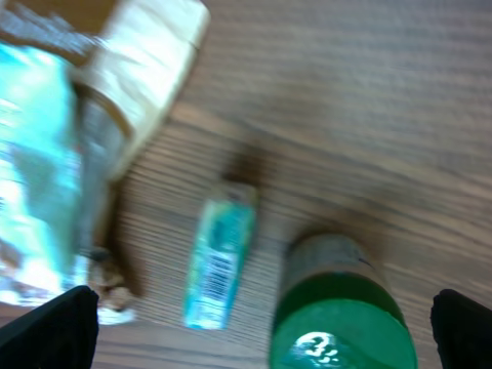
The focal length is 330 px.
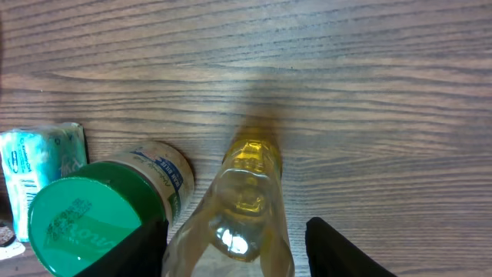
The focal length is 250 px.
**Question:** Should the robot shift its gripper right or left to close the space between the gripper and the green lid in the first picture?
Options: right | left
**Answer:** right

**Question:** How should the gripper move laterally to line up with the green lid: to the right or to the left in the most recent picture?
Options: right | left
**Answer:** left

